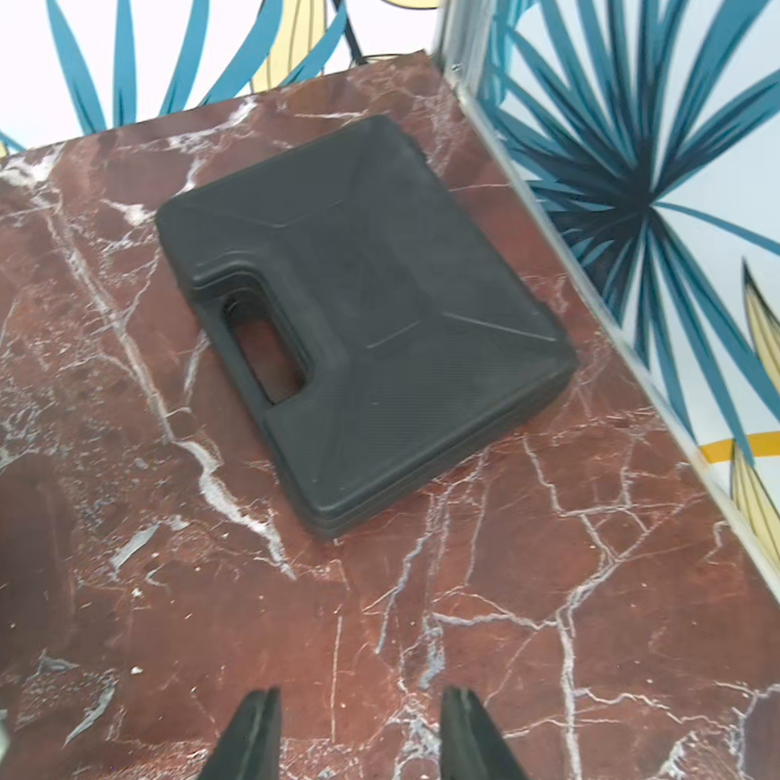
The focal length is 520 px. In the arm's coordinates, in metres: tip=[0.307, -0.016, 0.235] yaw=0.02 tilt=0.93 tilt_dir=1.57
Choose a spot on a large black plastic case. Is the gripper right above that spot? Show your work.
Large black plastic case: at (330, 238)
Going straight down, the gripper lands at: (347, 705)
Error right in the image ≈ -0.016 m
Error up in the image ≈ 0.249 m
Image right, in the arm's axes = (cos(yaw), sin(yaw)) = (cos(0.02), sin(0.02)) = (1.000, 0.020)
Image up, in the arm's axes = (-sin(yaw), cos(yaw)) = (-0.020, 1.000)
Move = error right × image right + error up × image up = -0.016 × (1.000, 0.020) + 0.249 × (-0.020, 1.000) = (-0.021, 0.249) m
Target = tip + move = (0.307, -0.016) + (-0.021, 0.249) = (0.286, 0.233) m
Length of the move = √((-0.021)² + 0.249²) = 0.250 m
Lined up (within 0.02 m)? 0.250 ≥ 0.02, so no
